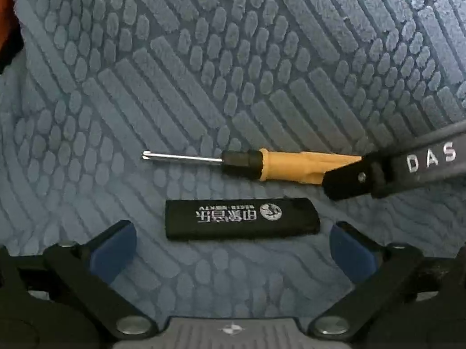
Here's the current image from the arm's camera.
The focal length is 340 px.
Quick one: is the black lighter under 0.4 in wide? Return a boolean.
false

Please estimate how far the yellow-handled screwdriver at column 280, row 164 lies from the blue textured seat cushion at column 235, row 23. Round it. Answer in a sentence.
The straight-line distance between the yellow-handled screwdriver and the blue textured seat cushion is 3 in.

